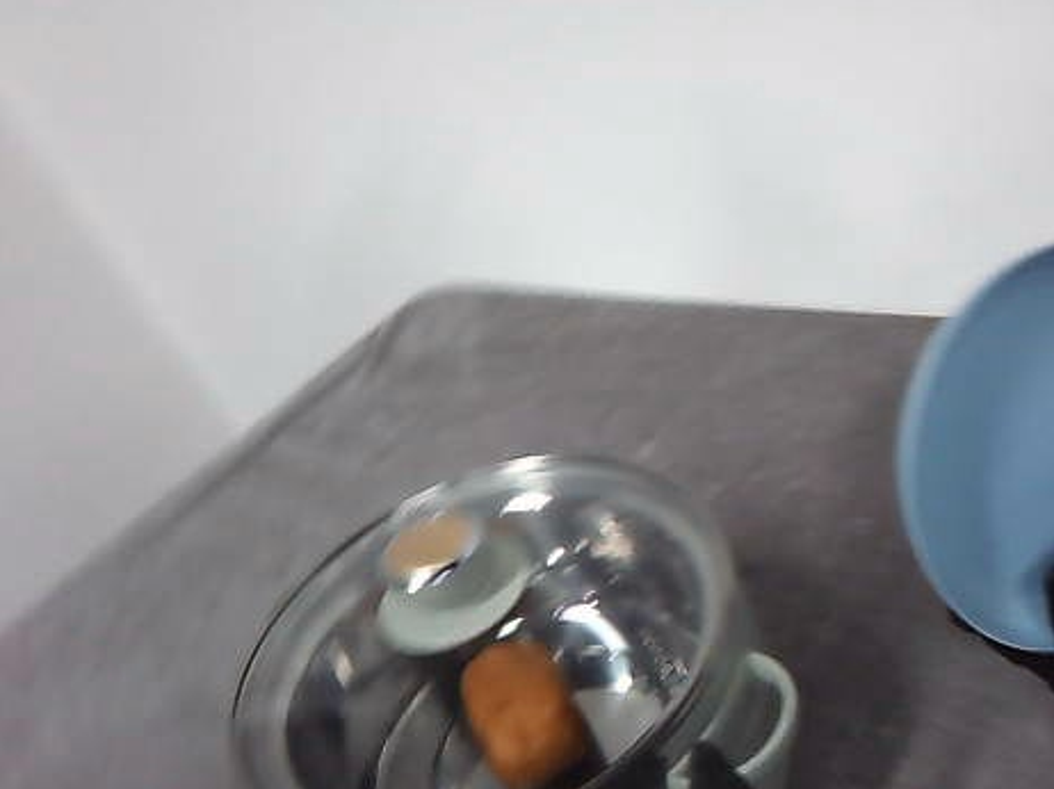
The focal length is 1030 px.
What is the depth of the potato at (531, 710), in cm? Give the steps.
Real span ≈ 4.9 cm
Opposite edges: (474, 736), (568, 695)
Span in pixels = √((568 − 474)² + (736 − 695)²) = 103 px
Distance = focal length × real span / span in pixels = 1030 × 4.9 / 103 = 49.0 cm
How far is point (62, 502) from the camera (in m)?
1.456
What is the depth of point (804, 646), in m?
0.594
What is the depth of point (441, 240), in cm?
106.8
